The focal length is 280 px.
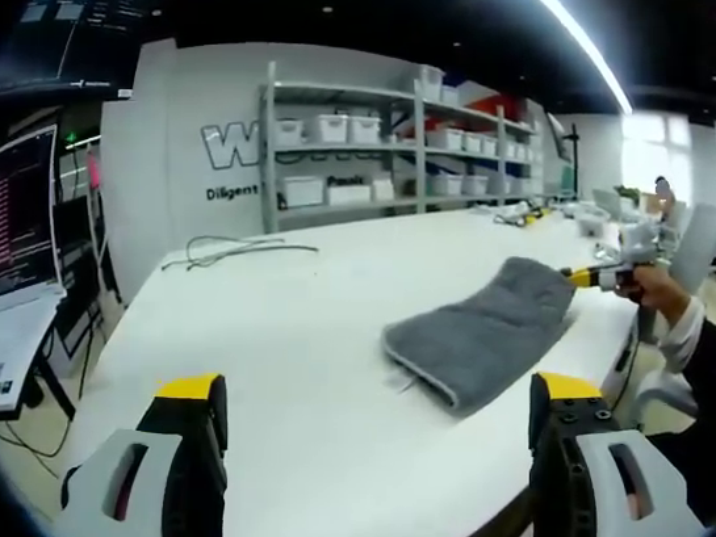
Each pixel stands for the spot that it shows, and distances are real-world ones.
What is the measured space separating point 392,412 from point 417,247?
65.2 cm

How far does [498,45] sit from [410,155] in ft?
6.621

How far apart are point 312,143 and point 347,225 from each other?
4.148 feet

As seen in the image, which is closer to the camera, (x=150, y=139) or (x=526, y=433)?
(x=526, y=433)

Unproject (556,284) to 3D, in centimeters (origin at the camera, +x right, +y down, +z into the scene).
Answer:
(32.9, 3.0, 38.1)

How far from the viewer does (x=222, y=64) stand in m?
2.035

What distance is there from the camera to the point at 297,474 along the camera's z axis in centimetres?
19.2

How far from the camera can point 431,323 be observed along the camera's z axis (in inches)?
14.44

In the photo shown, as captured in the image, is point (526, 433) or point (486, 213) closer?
point (526, 433)

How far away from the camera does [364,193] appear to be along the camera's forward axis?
2.846 m

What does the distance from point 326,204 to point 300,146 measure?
69.4cm

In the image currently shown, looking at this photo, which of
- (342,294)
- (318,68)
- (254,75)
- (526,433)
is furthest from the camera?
(318,68)

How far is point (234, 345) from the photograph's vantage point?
15.21 inches

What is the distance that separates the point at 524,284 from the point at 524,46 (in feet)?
12.764

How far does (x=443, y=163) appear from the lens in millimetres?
3695

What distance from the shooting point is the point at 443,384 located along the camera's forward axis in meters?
0.259

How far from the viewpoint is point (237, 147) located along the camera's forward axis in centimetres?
239.9

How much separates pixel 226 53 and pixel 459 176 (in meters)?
3.118

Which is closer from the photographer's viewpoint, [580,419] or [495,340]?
[580,419]

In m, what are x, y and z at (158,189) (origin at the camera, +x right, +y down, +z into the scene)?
(-1.835, -0.686, 1.995)

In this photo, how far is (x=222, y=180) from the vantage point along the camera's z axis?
2424mm

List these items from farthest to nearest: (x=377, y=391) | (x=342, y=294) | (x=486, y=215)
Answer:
(x=486, y=215)
(x=342, y=294)
(x=377, y=391)

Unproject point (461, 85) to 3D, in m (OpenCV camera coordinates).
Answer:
(1.635, -2.941, 3.577)
